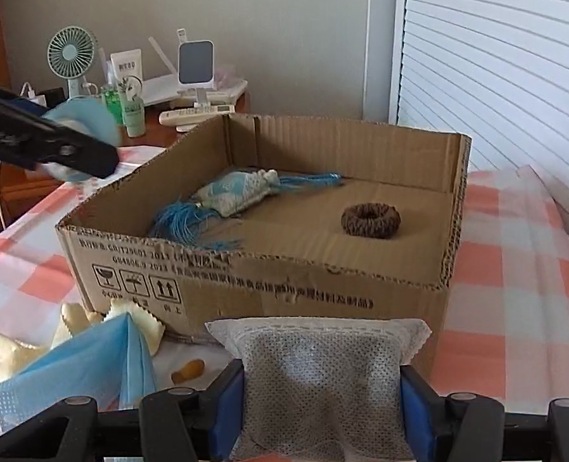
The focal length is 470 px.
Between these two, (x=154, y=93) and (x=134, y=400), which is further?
(x=154, y=93)

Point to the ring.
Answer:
(370, 219)

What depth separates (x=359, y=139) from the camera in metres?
0.455

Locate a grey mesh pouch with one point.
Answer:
(321, 387)

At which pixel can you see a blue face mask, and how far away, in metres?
(87,374), 0.228 metres

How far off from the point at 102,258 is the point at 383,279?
7.06 inches

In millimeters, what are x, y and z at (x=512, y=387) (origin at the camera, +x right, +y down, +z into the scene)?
(138, 94, 252)

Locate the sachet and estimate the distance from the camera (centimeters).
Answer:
(232, 194), 40.9 centimeters

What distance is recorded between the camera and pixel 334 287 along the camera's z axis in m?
0.238

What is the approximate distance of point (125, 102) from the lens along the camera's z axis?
0.781 metres

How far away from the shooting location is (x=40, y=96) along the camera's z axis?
0.851 m

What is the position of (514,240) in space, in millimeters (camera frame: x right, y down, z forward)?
(204, 6, 387)

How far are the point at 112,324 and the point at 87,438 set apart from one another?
0.182m

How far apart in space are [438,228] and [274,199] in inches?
6.01

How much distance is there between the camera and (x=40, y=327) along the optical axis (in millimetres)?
328

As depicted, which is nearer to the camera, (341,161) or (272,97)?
(341,161)

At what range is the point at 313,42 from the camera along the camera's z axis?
40.48 inches

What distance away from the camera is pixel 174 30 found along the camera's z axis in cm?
98.3

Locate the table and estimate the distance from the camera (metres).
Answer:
(524, 337), 0.286 metres

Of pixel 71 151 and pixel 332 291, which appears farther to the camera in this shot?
pixel 332 291

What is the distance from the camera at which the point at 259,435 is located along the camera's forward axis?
0.125 m
